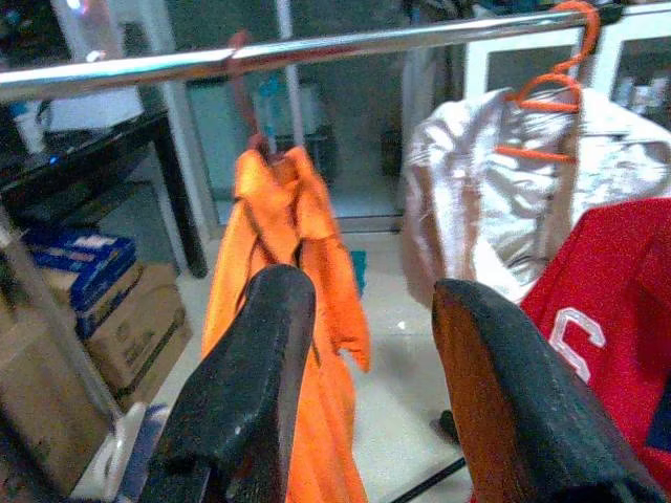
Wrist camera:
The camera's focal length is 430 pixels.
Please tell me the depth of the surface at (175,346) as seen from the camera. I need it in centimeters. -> Maybe 130.4 centimeters.
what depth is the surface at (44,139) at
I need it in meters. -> Approximately 1.105 meters.
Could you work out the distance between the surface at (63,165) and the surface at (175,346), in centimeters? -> About 60.1 centimeters, straight-line.
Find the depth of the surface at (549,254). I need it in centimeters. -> It's about 58.2 centimeters away.
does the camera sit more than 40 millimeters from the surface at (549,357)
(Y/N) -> Y
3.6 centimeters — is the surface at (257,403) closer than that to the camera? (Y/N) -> N
